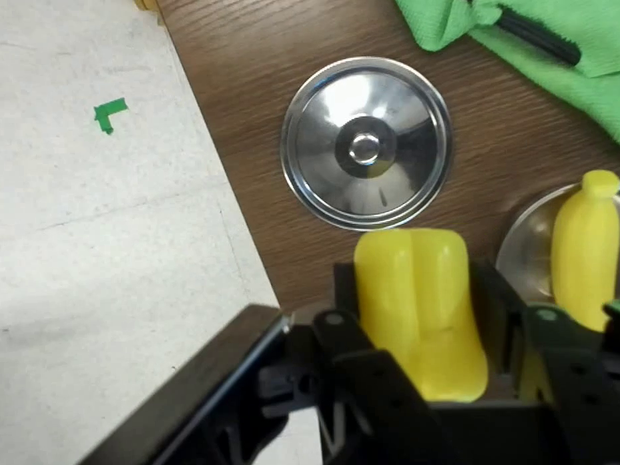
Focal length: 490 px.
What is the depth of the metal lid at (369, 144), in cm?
27.5
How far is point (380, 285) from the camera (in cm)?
15.7
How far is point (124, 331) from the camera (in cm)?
106.2
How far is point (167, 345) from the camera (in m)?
1.067
